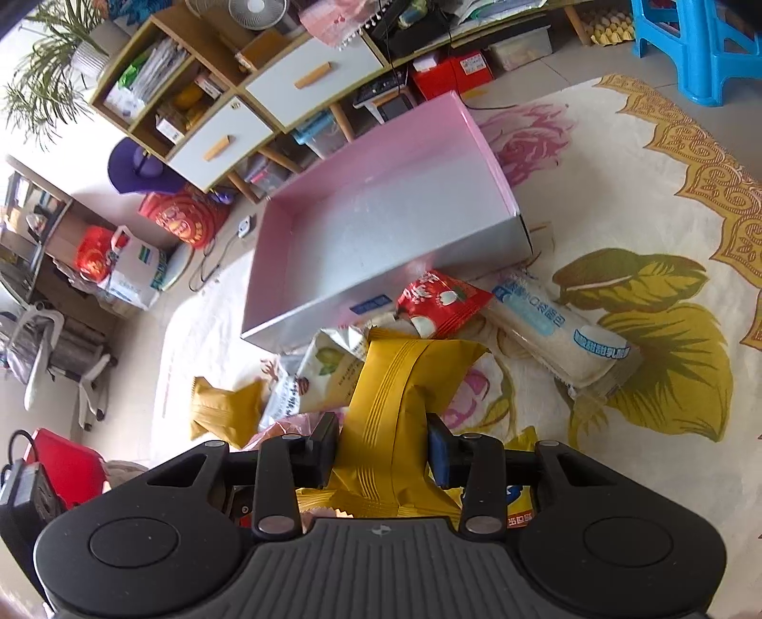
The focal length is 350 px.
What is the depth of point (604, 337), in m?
0.169
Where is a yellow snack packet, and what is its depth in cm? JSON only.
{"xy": [408, 379], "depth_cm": 12.8}
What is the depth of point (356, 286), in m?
0.243
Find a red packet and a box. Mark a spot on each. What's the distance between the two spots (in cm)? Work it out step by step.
Red packet: at (437, 302), depth ≈ 21.2 cm
Box: at (461, 74), depth ≈ 81.5 cm
Difference across the image ≈ 78.0 cm
Depth difference = 81.5 − 21.2 = 60.3 cm
Total distance = √(difference across the image² + depth difference²) = √(78.0² + 60.3²) = 98.6 cm
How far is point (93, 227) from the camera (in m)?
1.207
